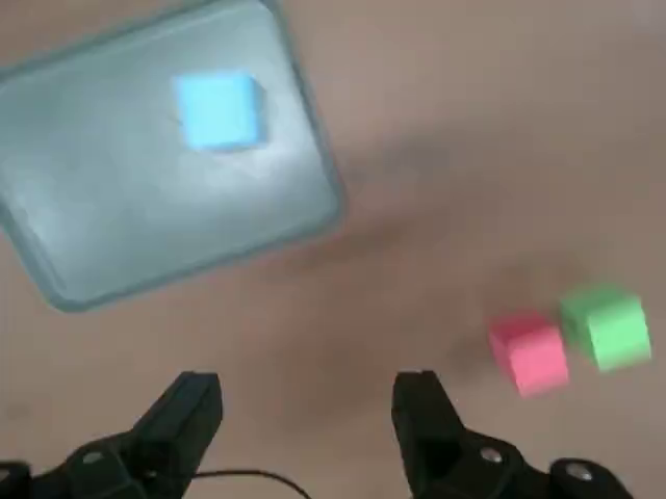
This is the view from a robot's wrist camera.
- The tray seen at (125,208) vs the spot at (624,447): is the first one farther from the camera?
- no
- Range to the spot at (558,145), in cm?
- Estimated at 43.5 centimetres.
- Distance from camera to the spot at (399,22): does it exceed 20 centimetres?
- yes
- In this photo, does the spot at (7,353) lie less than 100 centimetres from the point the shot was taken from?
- yes
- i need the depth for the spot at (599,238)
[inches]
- It's roughly 18.4 inches from the lens.
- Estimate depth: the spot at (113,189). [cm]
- Somewhere near 42.5 centimetres.
